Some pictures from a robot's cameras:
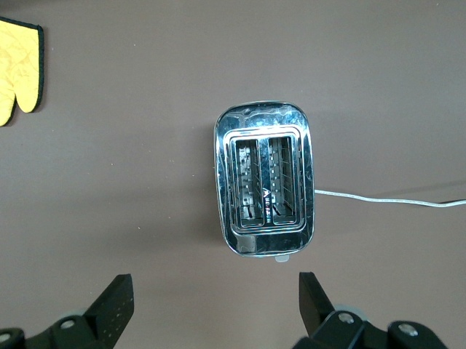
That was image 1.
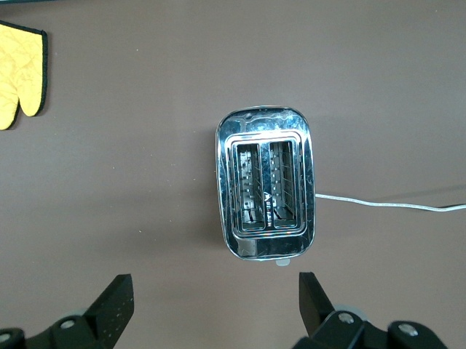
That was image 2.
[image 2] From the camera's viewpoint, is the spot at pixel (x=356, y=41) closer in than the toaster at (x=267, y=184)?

No

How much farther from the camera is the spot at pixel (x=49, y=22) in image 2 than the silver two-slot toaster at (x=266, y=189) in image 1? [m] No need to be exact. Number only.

0.16

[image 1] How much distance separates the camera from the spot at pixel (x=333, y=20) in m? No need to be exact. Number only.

0.59

